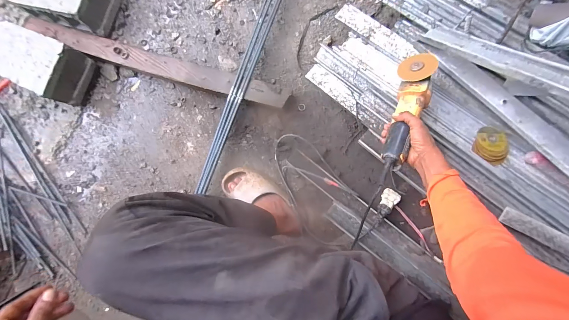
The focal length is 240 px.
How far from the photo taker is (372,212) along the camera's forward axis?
2.182 feet

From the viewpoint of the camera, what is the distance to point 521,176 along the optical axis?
60.5 centimetres

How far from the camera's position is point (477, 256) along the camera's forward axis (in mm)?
334

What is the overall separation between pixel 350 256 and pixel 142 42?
1021 mm

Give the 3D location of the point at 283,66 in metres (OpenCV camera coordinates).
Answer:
(-0.005, -0.313, 0.821)

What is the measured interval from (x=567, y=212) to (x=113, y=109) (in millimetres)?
1387

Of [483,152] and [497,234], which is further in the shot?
[483,152]

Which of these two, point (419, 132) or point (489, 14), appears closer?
point (419, 132)

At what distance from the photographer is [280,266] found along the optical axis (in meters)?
0.326

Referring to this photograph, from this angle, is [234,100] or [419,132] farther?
[234,100]

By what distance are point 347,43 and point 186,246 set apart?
695mm

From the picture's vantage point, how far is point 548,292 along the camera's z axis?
20.5 cm

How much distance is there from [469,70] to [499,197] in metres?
0.324

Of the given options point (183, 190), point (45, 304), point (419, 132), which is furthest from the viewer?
point (183, 190)

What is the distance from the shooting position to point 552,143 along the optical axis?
53.0 centimetres

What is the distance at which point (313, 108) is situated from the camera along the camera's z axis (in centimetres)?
78.4

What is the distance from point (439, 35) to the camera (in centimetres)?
61.5

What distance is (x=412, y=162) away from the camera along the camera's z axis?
0.540 m

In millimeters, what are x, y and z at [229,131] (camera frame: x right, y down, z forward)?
(-172, -91, 763)

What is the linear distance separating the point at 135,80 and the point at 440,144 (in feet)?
3.393

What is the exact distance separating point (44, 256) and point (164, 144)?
0.599m

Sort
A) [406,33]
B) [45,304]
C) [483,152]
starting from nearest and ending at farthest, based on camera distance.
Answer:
[45,304]
[483,152]
[406,33]

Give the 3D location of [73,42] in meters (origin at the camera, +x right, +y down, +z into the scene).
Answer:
(-0.762, -0.425, 0.885)
